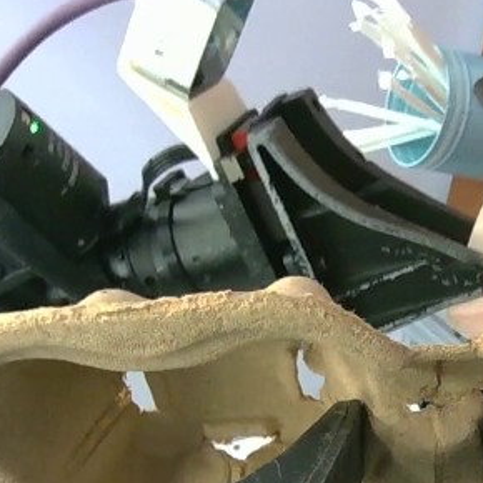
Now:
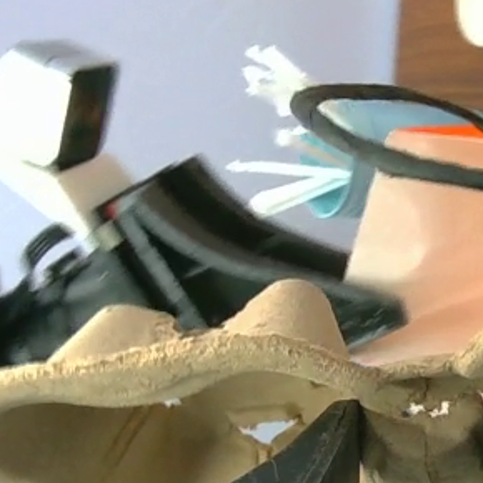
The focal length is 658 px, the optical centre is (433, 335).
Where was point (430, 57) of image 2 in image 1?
out of view
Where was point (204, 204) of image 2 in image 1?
[327, 139]
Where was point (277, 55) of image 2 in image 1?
out of view
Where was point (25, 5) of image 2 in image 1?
out of view
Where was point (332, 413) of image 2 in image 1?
on the gripper
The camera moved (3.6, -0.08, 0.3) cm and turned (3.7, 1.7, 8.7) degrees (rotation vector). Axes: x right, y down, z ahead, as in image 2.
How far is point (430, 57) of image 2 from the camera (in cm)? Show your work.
In image 1: out of view, so can't triangulate
Depth by eye ~ 68.6 cm
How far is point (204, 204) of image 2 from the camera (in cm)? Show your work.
In image 1: (327, 139)
Lens distortion: small
Without the rotation = (327, 139) rotated by (-3.7, -1.7, -8.7) degrees = (284, 203)
Shift in x = 284 - 204 = 80 px
Pixels from centre = 284 - 433 = -149 px
Depth = (focal length * move right - pixels from centre * move ahead) / shift = (658 * 3.6 - (-149) * 0.3) / 80 = (2368.8 - (-44.7)) / 80 = 2413.5 / 80 = 30.2 cm
